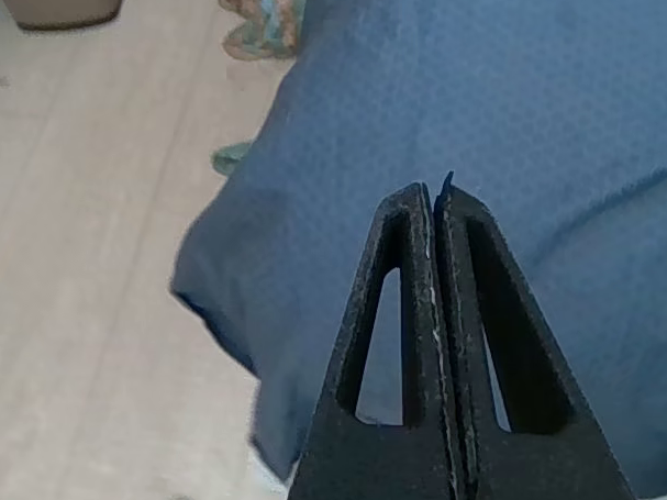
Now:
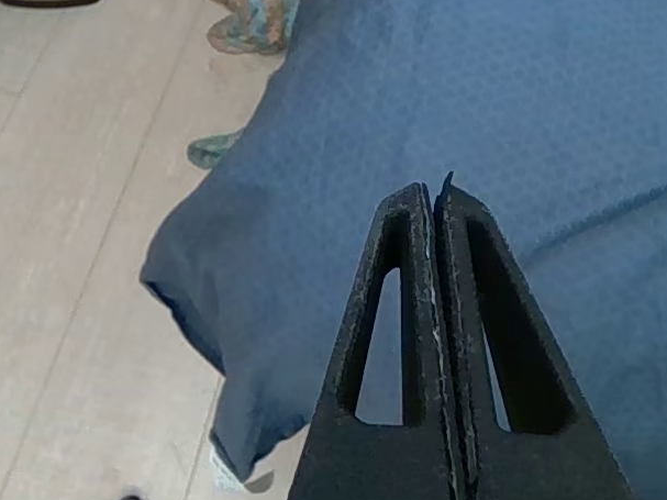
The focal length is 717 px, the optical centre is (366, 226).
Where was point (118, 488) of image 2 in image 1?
[166, 496]
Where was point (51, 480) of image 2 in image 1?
[102, 493]
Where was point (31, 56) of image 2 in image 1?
[53, 79]
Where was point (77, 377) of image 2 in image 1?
[120, 390]
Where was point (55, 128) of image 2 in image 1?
[82, 147]
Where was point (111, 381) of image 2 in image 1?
[153, 392]
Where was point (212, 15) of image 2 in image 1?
[226, 24]
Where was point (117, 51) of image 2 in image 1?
[136, 67]
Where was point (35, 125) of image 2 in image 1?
[62, 146]
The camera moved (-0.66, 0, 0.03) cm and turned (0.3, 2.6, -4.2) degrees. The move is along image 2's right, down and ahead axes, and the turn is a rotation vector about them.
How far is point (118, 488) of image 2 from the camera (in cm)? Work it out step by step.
In image 1: (166, 496)
Lens distortion: small
Corrected for the turn = (166, 496) rotated by (-0.3, -2.6, 4.2) degrees = (110, 487)
Parallax in x = 110 - 118 = -8 px, too small to triangulate
Depth ≈ 82.9 cm
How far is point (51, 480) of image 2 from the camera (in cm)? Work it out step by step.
In image 1: (102, 493)
Lens distortion: small
Corrected for the turn = (102, 493) rotated by (-0.3, -2.6, 4.2) degrees = (44, 481)
Parallax in x = 44 - 51 = -7 px, too small to triangulate
Depth ≈ 82.7 cm
